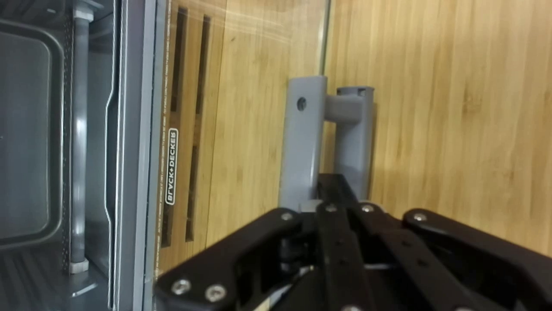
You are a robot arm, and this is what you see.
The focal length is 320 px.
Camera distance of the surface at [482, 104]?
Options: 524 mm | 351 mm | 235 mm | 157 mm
157 mm
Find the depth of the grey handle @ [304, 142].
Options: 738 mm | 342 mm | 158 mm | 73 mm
158 mm
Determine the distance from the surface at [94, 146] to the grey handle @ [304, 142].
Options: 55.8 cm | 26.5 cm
26.5 cm
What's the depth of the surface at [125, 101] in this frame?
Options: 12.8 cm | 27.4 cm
27.4 cm
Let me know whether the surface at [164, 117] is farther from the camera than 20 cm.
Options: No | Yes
Yes
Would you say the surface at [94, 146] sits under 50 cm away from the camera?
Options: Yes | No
Yes
